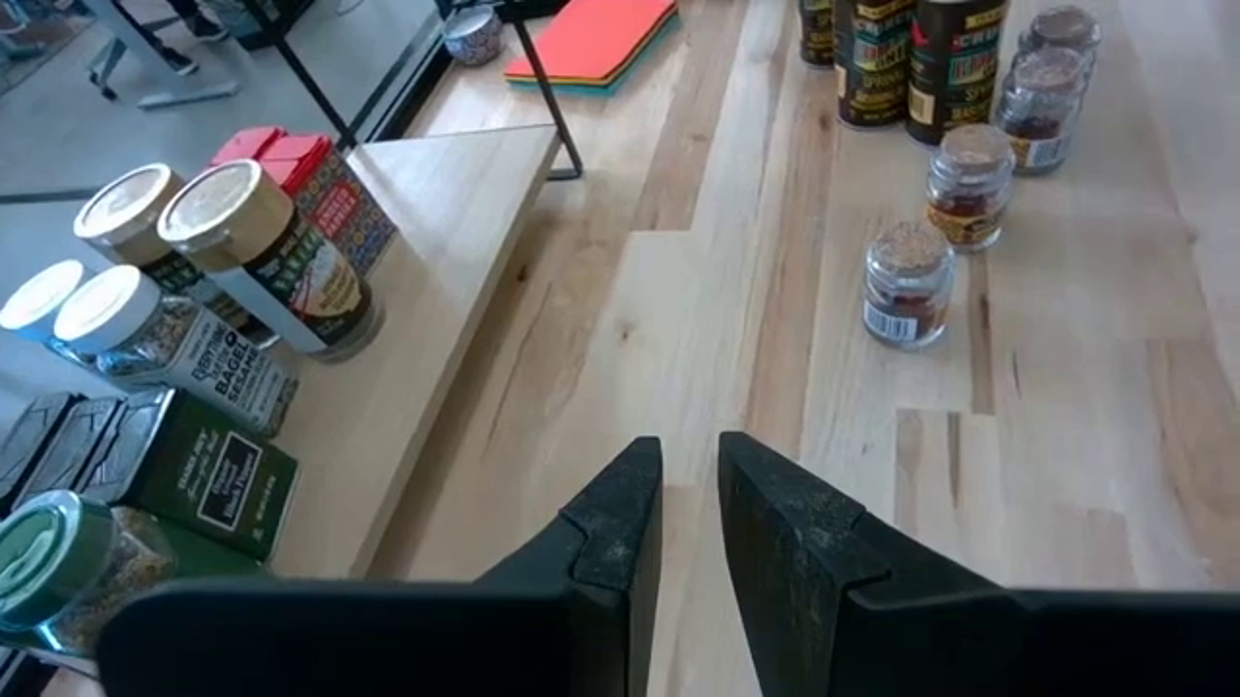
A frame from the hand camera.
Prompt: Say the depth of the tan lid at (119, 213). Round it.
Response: 33cm.

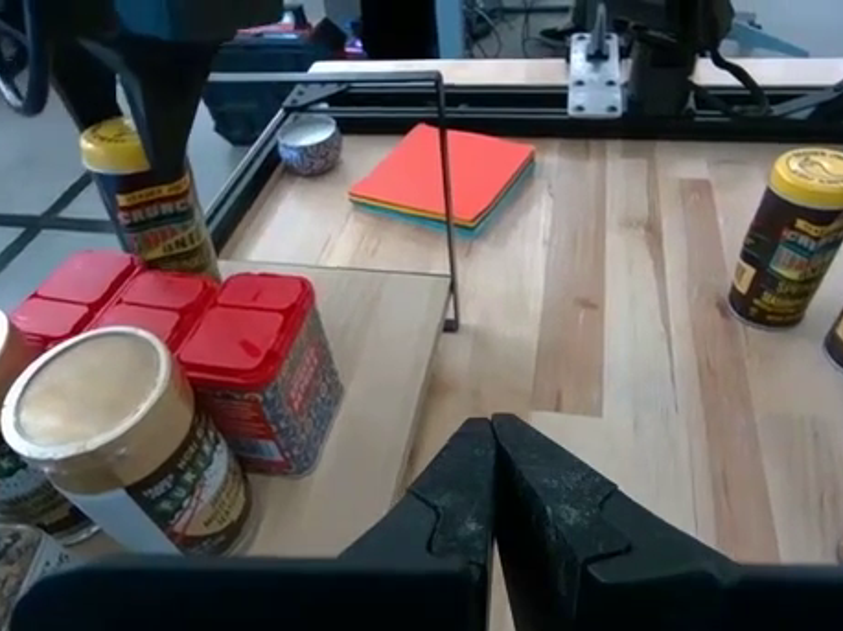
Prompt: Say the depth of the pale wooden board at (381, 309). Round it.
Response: 38cm.

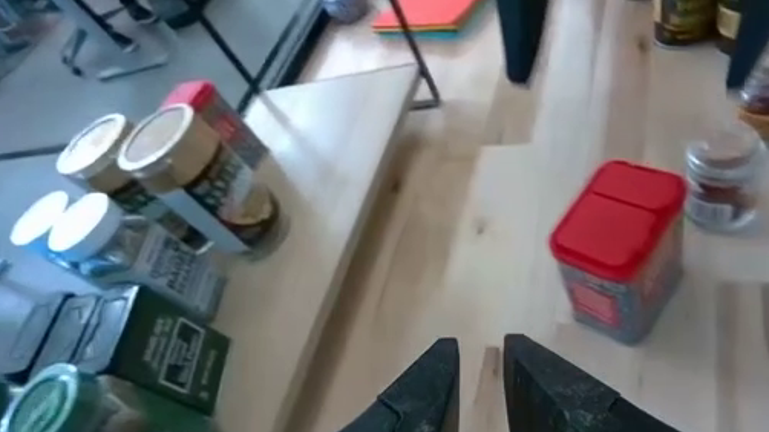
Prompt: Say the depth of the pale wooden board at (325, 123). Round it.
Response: 45cm.

